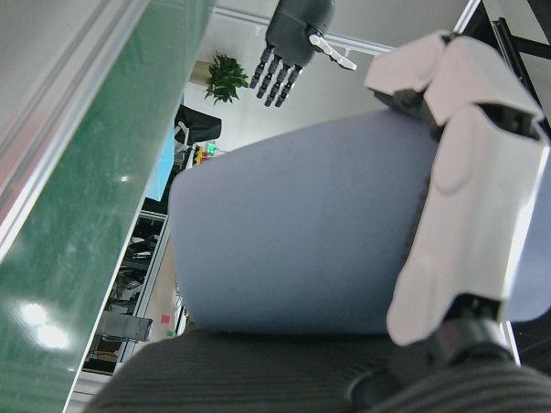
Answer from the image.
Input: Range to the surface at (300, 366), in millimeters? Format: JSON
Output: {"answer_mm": 121}
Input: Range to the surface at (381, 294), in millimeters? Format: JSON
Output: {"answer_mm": 136}
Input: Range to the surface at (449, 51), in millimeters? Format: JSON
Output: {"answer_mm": 122}
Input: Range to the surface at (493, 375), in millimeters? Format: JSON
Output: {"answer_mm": 86}
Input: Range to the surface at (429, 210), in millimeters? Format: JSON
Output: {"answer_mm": 111}
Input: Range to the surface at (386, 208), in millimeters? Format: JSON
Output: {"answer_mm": 133}
